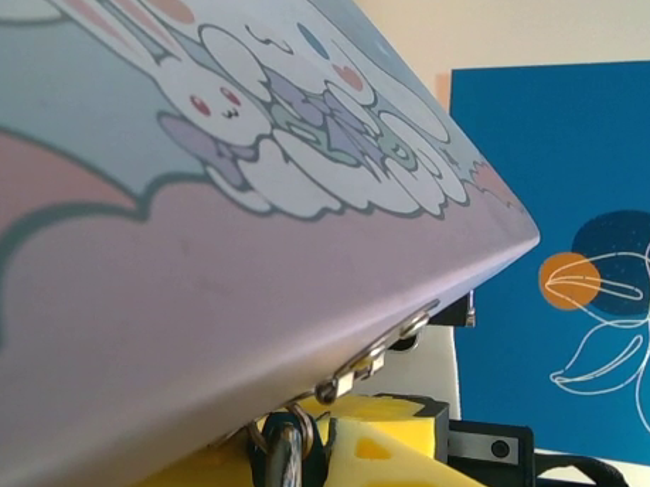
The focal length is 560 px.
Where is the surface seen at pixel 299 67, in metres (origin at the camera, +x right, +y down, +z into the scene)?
(-0.005, -0.034, 0.106)

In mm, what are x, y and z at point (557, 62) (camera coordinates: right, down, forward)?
(247, -193, 614)

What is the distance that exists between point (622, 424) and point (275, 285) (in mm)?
662

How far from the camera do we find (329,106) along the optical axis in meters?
0.104

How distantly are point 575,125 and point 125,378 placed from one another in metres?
0.649

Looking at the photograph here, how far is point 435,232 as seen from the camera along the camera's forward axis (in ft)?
0.340

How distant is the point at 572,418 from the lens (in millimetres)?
623

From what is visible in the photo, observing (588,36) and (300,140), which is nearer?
(300,140)

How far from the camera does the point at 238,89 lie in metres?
0.083

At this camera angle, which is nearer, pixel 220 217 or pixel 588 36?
pixel 220 217

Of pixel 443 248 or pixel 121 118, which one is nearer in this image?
pixel 121 118

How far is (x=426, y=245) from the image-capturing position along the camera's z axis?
0.098 m

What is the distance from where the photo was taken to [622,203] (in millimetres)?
603

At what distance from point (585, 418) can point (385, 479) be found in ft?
2.073

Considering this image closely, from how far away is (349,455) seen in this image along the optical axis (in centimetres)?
8.0

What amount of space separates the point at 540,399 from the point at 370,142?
0.603m

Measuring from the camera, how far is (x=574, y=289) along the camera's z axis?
61.7 cm

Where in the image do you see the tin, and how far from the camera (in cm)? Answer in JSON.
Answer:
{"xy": [113, 224], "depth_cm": 5.1}
